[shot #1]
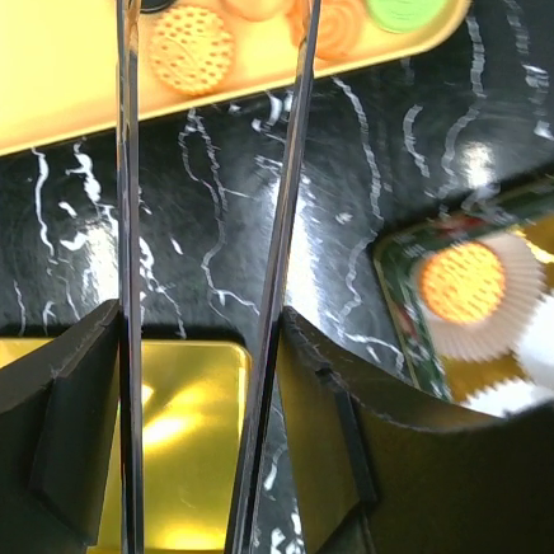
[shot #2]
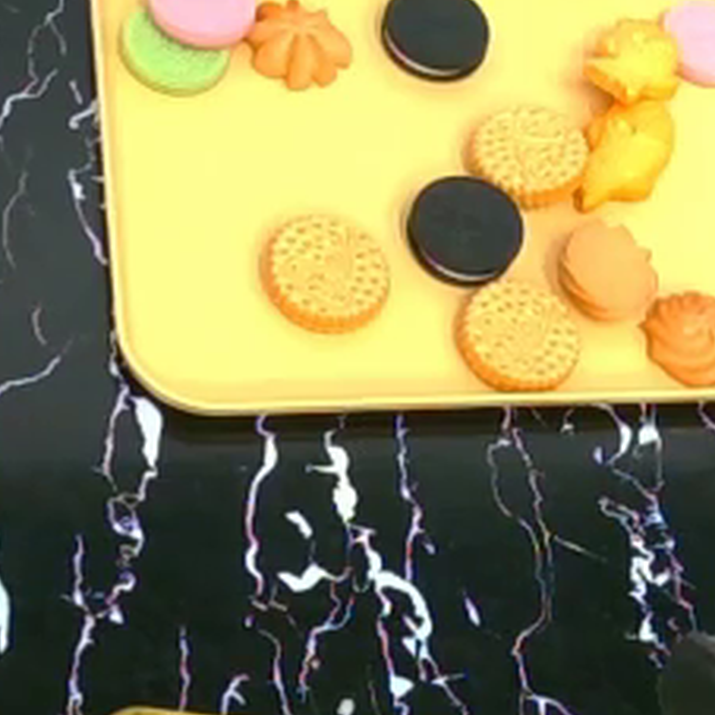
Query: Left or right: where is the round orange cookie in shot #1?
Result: Left.
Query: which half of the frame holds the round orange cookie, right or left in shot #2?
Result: Right.
